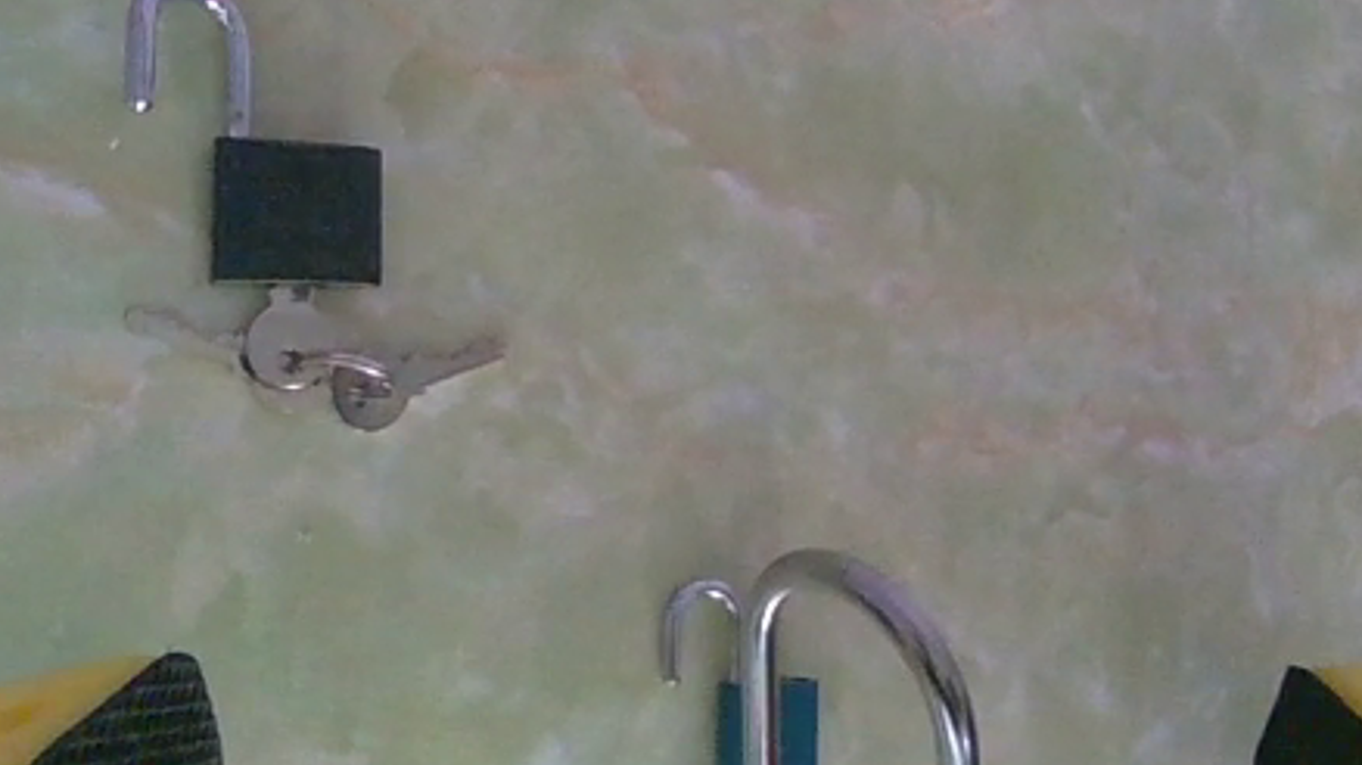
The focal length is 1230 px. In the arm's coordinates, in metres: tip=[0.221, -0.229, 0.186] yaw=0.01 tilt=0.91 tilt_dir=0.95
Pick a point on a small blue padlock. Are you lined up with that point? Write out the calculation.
Small blue padlock: at (800, 735)
Where the gripper would land, going straight down: (201, 551)
Offset right in the image: about 0.136 m
Offset up in the image: about -0.044 m
Image right, in the arm's axes = (cos(yaw), sin(yaw)) = (cos(0.01), sin(0.01)) = (1.000, 0.010)
Image up, in the arm's axes = (-sin(yaw), cos(yaw)) = (-0.010, 1.000)
Move = offset right * image right + offset up * image up = 0.136 * (1.000, 0.010) + (-0.044) * (-0.010, 1.000) = (0.136, -0.043) m
New position = tip + move = (0.221, -0.229) + (0.136, -0.043) = (0.357, -0.272) m
Length of the move = sqrt(0.136^2 + (-0.043)^2) = 0.143 m
Lined up (within 0.02 m)? 0.143 >= 0.02, so no
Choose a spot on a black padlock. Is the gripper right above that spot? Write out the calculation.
Black padlock: at (296, 209)
Where the gripper would land, going straight down: (201, 551)
Offset right in the image: about 0.009 m
Offset up in the image: about 0.065 m
Image right, in the arm's axes = (cos(yaw), sin(yaw)) = (cos(0.01), sin(0.01)) = (1.000, 0.010)
Image up, in the arm's axes = (-sin(yaw), cos(yaw)) = (-0.010, 1.000)
Move = offset right * image right + offset up * image up = 0.009 * (1.000, 0.010) + 0.065 * (-0.010, 1.000) = (0.008, 0.065) m
New position = tip + move = (0.221, -0.229) + (0.008, 0.065) = (0.229, -0.164) m
Length of the move = sqrt(0.008^2 + 0.065^2) = 0.065 m
Lined up (within 0.02 m)? 0.065 >= 0.02, so no
